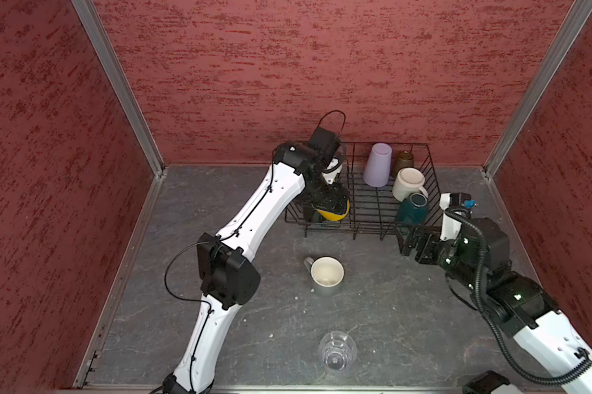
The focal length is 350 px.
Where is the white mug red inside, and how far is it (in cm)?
(409, 181), 106.6 cm
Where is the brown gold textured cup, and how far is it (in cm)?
(405, 159), 112.9 cm
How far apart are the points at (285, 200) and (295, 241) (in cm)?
43.8
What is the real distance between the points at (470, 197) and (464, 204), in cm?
2.0
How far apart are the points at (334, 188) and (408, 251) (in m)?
0.222
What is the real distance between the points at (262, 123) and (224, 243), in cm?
64.5
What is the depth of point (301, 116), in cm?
110.8
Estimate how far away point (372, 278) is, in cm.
97.0
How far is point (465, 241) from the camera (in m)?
0.551
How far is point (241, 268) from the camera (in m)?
0.543
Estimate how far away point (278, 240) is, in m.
1.047
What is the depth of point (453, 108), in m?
1.085
